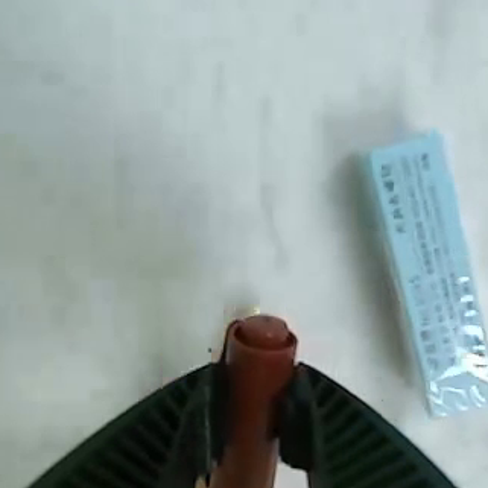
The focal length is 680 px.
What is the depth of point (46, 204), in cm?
16.7
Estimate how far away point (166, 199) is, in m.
0.164
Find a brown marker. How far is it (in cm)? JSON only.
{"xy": [262, 344], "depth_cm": 12.5}
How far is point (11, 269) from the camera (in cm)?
17.1
